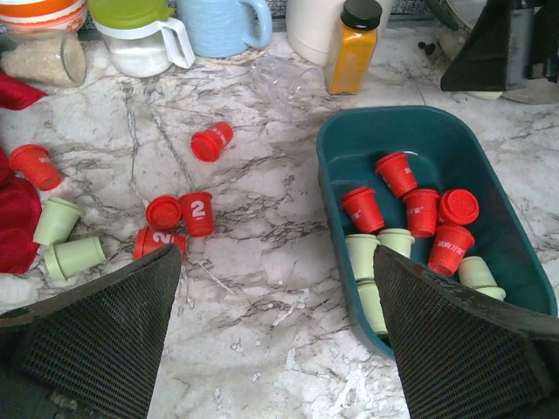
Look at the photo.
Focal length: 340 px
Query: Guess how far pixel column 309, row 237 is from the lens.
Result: ~350mm
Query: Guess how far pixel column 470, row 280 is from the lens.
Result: ~310mm
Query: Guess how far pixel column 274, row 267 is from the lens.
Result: ~333mm
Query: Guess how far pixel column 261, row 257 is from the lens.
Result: ~336mm
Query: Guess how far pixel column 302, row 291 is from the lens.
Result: ~323mm
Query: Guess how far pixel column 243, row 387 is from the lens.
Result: ~283mm
